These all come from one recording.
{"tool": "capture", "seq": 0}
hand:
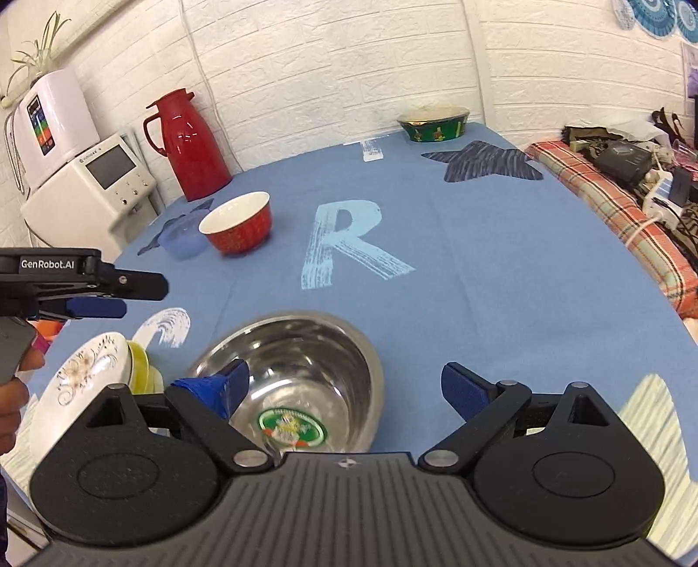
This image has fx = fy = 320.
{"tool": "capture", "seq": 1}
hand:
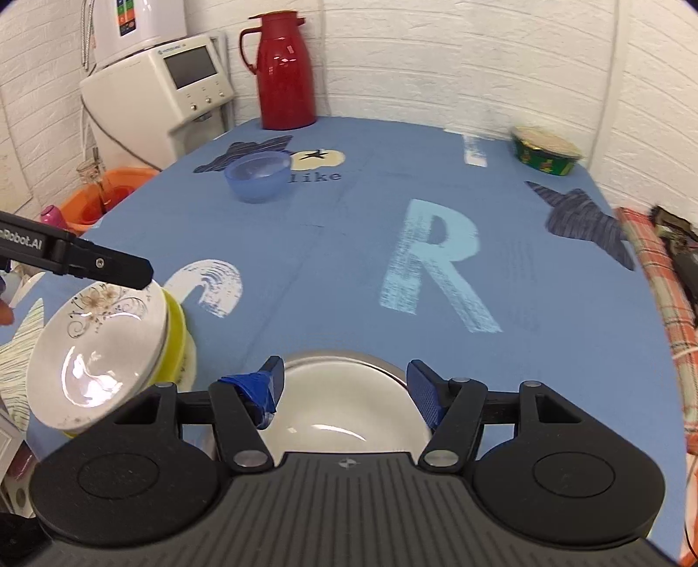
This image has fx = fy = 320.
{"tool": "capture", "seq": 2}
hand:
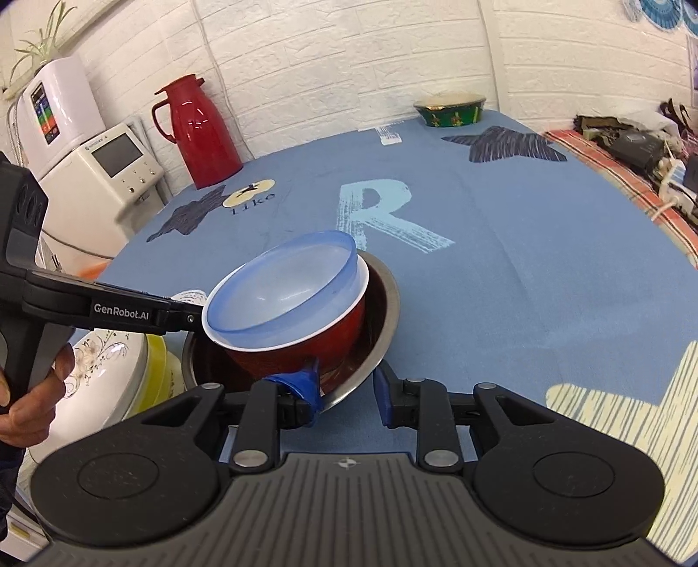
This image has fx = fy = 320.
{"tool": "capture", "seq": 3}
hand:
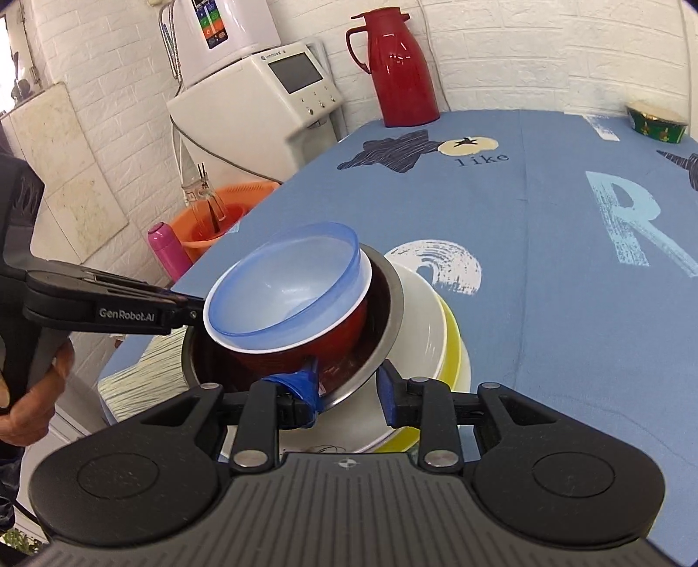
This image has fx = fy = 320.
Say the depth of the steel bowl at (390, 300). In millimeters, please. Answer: 157
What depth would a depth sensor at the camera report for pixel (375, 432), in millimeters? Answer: 136
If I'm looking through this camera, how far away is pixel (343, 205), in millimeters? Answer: 439
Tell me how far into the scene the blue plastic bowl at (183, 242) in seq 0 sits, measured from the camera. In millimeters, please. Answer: 459
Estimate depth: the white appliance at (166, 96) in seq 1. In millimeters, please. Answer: 587
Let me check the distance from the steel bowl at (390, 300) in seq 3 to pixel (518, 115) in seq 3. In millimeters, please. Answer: 686
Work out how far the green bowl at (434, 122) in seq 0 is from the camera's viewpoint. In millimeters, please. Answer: 596
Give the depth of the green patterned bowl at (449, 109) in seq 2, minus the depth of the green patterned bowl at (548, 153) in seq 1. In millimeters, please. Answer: 78
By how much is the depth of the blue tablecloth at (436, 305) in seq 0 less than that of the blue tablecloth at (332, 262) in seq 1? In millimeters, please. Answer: 76
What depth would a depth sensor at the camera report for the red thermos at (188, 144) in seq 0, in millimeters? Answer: 695
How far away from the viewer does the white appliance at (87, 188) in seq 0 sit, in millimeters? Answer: 615
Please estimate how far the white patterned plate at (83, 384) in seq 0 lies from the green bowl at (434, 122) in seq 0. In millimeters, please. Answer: 740
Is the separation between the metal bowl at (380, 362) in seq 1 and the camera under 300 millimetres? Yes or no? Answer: Yes.
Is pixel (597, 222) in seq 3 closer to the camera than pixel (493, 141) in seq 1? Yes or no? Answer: Yes.
